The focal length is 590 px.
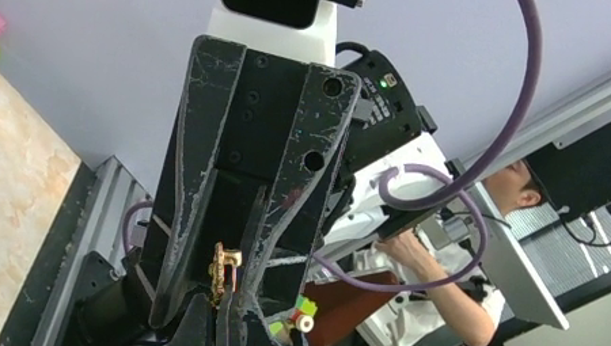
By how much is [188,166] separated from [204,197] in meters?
0.01

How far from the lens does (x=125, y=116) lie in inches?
30.09

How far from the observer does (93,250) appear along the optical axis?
61.5 centimetres

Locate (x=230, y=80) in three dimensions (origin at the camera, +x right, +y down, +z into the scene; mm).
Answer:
(-31, -36, 235)

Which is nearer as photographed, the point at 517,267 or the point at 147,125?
the point at 147,125

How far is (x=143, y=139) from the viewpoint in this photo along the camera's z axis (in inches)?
30.81

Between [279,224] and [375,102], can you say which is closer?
[279,224]

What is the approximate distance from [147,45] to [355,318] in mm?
588

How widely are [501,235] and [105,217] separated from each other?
68.1 centimetres

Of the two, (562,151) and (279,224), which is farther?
(562,151)

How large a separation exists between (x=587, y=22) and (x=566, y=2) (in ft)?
0.13

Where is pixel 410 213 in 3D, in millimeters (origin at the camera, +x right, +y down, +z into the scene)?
(99, 40, 584)

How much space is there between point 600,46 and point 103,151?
0.65 m

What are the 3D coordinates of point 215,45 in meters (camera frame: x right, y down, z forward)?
(-0.037, -0.051, 0.239)

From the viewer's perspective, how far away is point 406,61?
0.77 meters

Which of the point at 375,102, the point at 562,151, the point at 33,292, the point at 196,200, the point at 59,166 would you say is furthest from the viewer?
the point at 562,151

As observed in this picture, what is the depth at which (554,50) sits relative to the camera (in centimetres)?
79.5

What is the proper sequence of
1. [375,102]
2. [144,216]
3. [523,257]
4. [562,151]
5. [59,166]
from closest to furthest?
1. [375,102]
2. [59,166]
3. [144,216]
4. [562,151]
5. [523,257]

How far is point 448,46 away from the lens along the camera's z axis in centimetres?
77.1

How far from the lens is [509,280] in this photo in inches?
43.40

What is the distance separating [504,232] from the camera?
104.2 cm

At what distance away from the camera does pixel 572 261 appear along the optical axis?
5.48 m

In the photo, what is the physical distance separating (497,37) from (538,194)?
336mm
